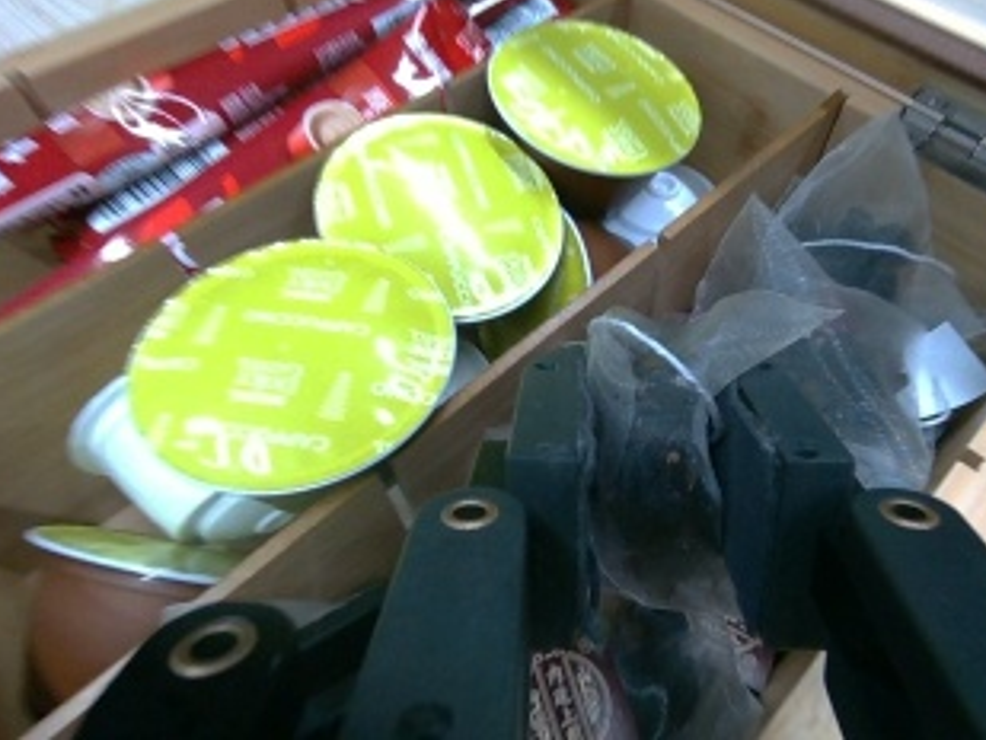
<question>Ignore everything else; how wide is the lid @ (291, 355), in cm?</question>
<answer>5.2</answer>
